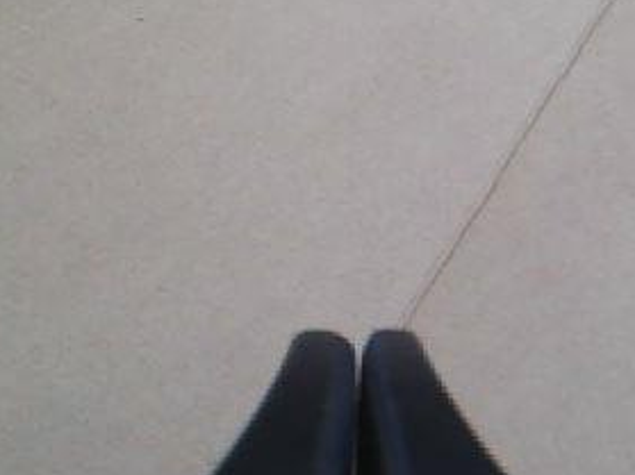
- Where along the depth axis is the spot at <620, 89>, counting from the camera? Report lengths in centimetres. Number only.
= 28.5
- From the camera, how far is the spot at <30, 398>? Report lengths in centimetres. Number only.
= 24.9
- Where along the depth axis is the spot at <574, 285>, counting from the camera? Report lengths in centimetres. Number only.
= 26.0
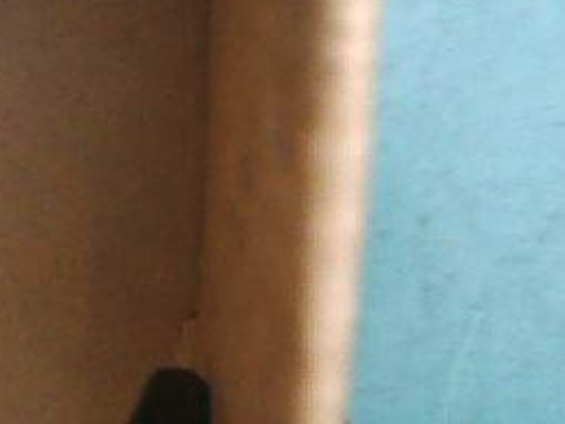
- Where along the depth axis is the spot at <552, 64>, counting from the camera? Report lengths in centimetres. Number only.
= 17.1
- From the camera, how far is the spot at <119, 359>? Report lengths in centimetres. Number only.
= 15.4
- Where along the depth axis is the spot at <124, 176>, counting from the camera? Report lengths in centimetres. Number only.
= 14.8
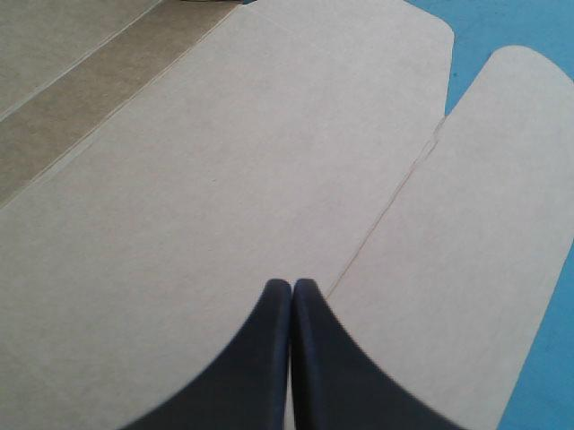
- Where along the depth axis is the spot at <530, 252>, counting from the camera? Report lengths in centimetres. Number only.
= 26.0
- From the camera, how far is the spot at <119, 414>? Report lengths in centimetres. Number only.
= 21.5
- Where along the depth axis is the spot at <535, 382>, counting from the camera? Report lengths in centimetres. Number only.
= 22.2
